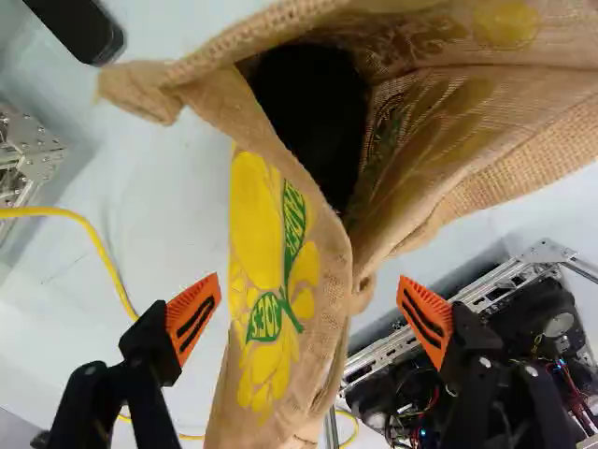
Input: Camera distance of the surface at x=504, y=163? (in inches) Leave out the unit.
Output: 4.0
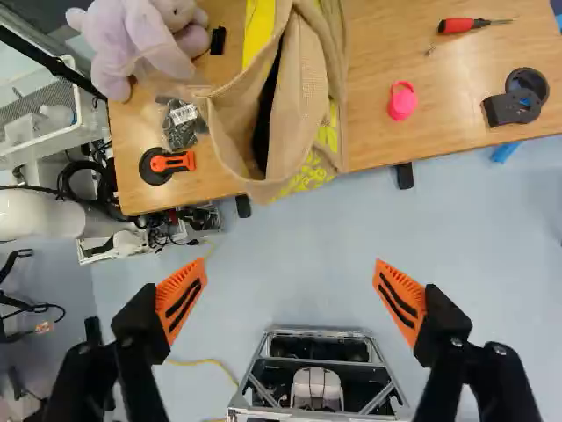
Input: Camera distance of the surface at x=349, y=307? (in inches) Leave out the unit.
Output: 45.0
